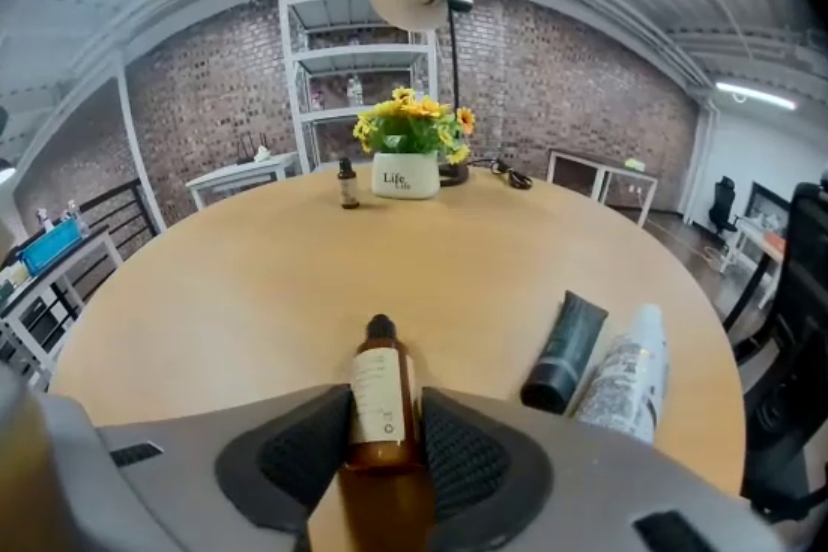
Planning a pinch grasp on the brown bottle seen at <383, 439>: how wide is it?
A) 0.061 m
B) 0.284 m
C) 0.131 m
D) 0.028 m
D
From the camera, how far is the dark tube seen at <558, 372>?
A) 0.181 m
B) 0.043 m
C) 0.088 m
C
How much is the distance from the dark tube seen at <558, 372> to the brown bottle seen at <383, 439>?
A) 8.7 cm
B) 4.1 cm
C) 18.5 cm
A
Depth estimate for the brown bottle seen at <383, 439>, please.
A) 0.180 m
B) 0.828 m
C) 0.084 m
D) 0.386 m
C
